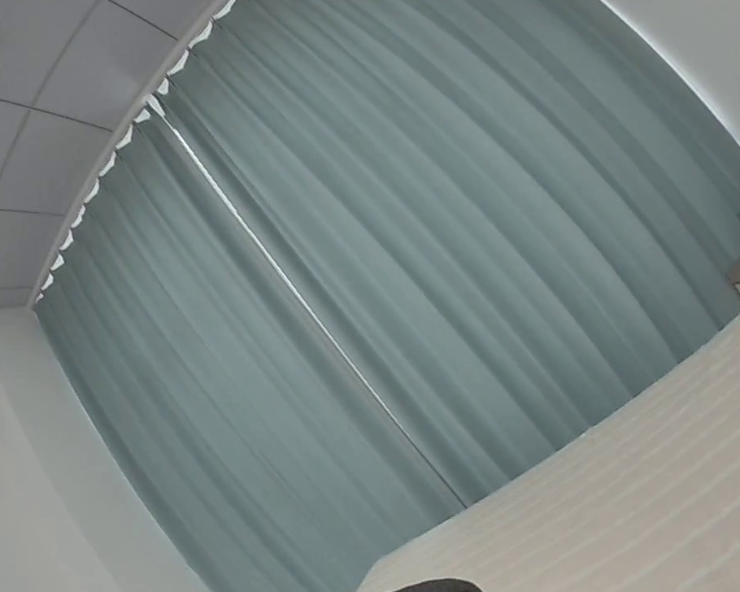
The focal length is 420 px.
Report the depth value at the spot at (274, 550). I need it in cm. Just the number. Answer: 183.0
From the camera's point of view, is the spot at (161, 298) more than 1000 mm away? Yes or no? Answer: Yes.
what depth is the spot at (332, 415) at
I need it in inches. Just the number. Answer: 67.5
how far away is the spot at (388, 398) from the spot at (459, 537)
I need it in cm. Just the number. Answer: 68.3
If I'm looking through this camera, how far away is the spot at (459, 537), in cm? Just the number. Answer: 102.3
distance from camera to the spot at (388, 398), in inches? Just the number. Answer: 64.1
